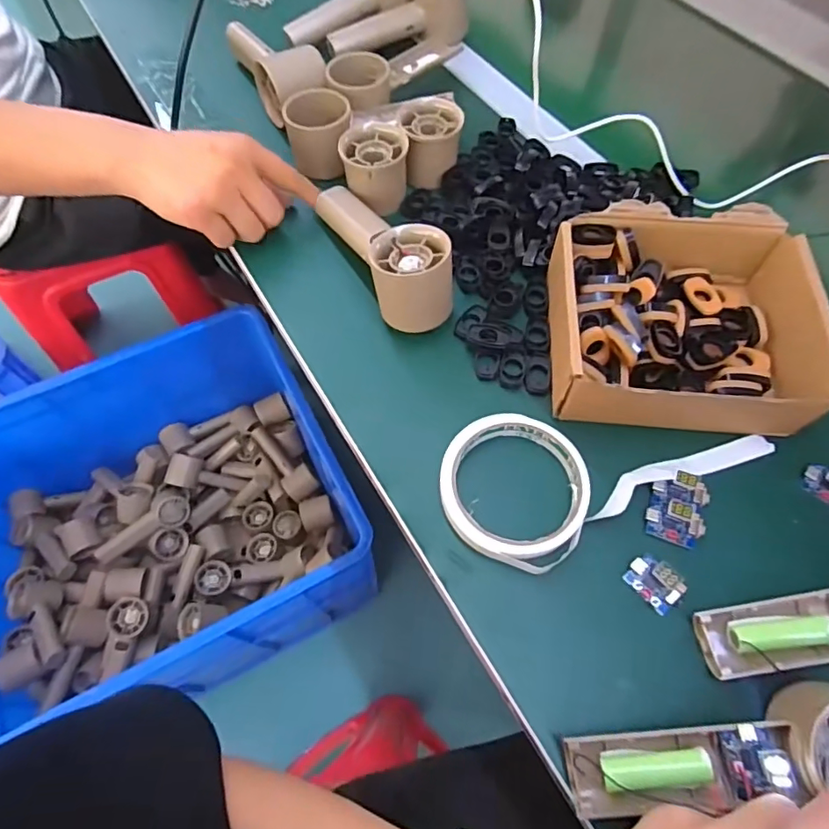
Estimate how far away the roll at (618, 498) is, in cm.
33.3
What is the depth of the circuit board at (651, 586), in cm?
31.0
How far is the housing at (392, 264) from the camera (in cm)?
40.8
